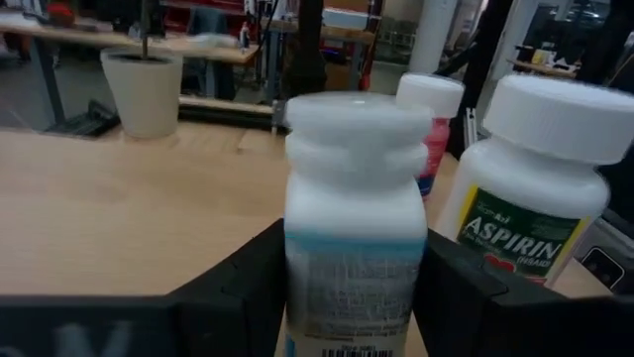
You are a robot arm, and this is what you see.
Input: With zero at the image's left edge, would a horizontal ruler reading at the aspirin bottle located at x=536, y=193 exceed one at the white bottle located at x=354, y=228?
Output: yes
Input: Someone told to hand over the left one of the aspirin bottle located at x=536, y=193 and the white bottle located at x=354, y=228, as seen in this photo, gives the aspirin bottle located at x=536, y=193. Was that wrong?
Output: yes
